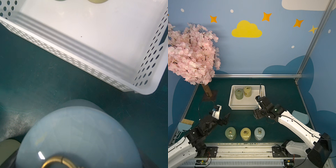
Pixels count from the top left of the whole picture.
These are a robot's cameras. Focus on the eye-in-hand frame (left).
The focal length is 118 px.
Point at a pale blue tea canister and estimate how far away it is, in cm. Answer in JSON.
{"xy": [78, 141], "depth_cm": 6.9}
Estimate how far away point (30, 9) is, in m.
0.29
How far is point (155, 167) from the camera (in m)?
0.07
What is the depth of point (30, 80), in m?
0.28
